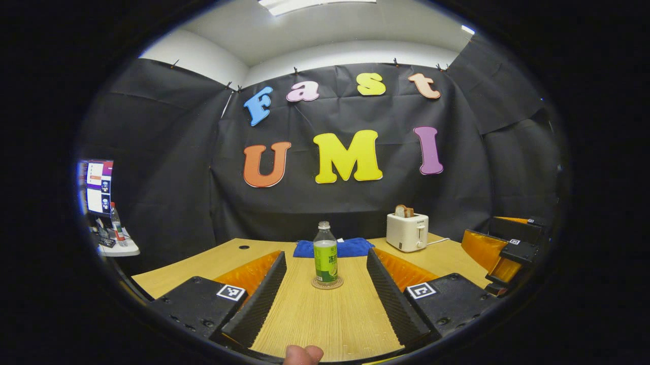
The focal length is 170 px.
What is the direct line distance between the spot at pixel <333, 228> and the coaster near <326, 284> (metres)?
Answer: 0.408
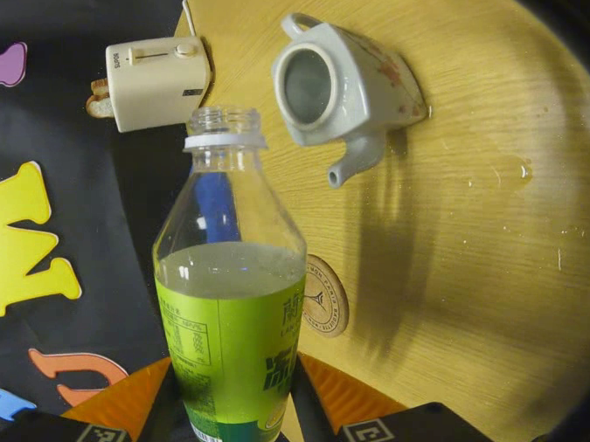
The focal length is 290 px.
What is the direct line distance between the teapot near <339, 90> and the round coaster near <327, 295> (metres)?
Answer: 0.269
